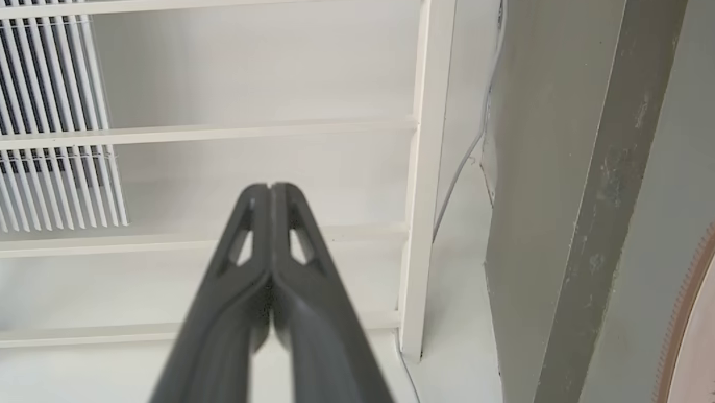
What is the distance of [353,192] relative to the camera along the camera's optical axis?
3.697ft

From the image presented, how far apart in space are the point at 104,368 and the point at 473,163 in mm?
877

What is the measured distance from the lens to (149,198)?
3.436ft

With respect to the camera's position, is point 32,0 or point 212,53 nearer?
point 32,0

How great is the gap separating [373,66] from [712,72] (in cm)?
54.9

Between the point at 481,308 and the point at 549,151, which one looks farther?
the point at 481,308

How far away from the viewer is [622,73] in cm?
67.6

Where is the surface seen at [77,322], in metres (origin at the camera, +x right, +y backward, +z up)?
(-0.542, -0.938, -0.240)

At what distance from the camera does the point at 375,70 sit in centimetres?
102.8

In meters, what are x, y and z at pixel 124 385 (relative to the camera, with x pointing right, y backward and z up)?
(-0.447, -0.955, -0.360)

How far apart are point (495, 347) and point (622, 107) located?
0.555m

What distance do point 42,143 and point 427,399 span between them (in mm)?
824

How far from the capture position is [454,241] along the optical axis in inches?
44.05

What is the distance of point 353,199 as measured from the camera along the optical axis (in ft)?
3.723

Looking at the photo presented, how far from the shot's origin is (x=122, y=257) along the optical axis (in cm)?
98.7

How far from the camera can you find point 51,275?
3.123ft

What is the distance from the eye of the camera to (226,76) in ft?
3.204

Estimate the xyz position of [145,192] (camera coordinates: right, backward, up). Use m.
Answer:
(-0.451, -1.042, 0.017)

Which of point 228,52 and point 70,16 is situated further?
point 228,52

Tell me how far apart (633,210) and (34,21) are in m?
0.905

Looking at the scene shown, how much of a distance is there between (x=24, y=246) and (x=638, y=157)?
0.961 metres
